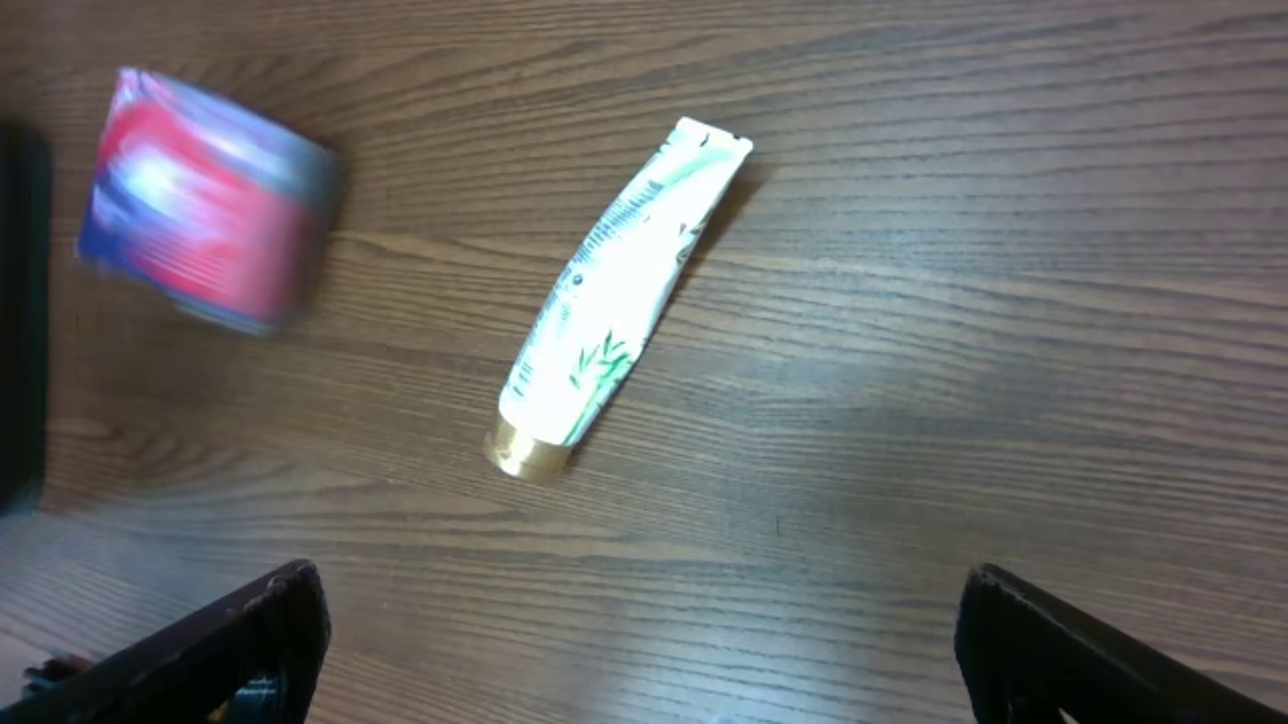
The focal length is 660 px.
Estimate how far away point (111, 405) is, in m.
0.515
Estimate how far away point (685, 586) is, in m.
0.366
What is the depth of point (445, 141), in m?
0.414
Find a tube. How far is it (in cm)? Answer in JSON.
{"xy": [600, 310], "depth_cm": 33.6}
